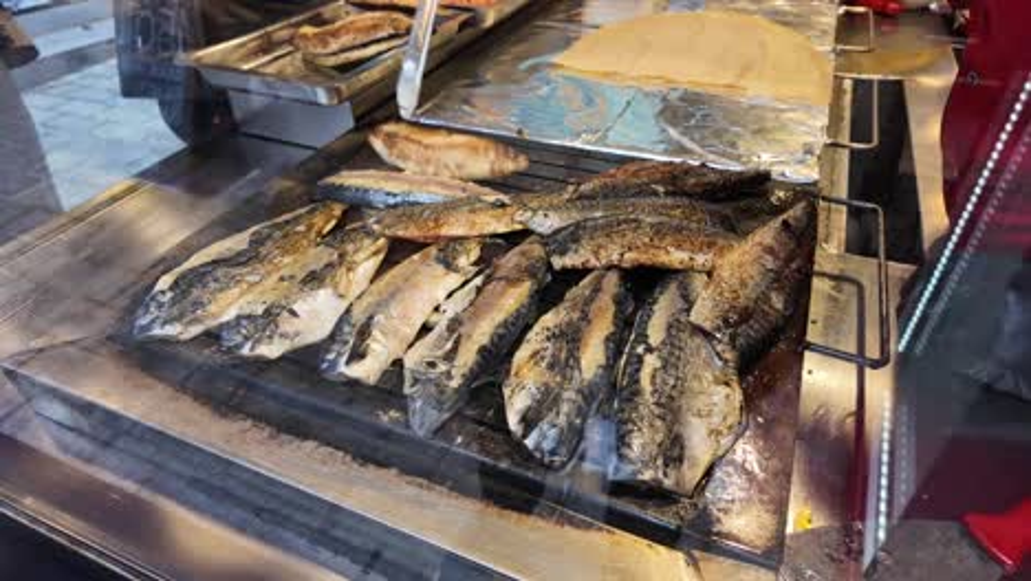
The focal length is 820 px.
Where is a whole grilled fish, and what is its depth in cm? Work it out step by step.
Pixel: (673, 395)
Edge pixels: (670, 489), (677, 273)
Size in the image = √((677 - 670)² + (489 - 273)²) = 216 px
Real size ≈ 20.2 cm
Distance from the camera = focal length × real size / size in the image = 820 × 20.2 / 216 = 76.7 cm
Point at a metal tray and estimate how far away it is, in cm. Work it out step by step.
Pixel: (481, 425)
Edge pixels: (111, 340), (785, 478)
Size in the image = √((785 - 111)² + (478 - 340)²) = 688 px
Real size ≈ 65.5 cm
Distance from the camera = focal length × real size / size in the image = 820 × 65.5 / 688 = 78.1 cm
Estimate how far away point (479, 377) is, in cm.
82.1
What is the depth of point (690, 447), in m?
0.74
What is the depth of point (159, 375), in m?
0.86
